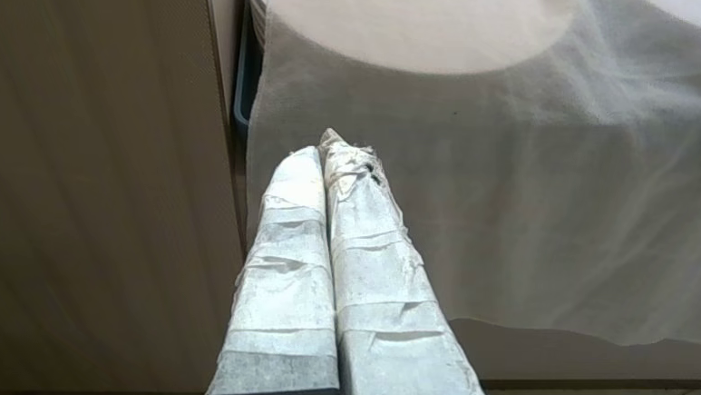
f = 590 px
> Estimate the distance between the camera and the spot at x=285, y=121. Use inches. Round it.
Roughly 15 inches
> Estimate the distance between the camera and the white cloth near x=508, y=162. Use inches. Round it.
Roughly 16 inches
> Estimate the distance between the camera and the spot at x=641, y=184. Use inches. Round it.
Roughly 17 inches
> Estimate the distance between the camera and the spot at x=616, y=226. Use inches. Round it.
Roughly 18 inches
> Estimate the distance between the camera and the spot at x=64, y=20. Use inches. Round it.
Roughly 11 inches
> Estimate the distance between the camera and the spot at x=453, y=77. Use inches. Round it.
Roughly 15 inches
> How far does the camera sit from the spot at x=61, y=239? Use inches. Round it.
Roughly 17 inches
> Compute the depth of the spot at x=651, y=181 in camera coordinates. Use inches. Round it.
Roughly 17 inches
